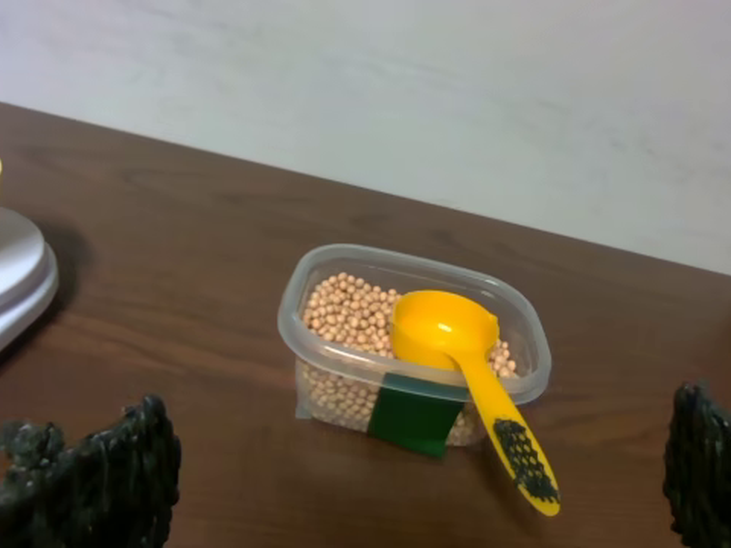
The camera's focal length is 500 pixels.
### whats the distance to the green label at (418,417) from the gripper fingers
18.8 centimetres

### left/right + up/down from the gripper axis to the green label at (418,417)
right by 0.2 centimetres / down by 11.8 centimetres

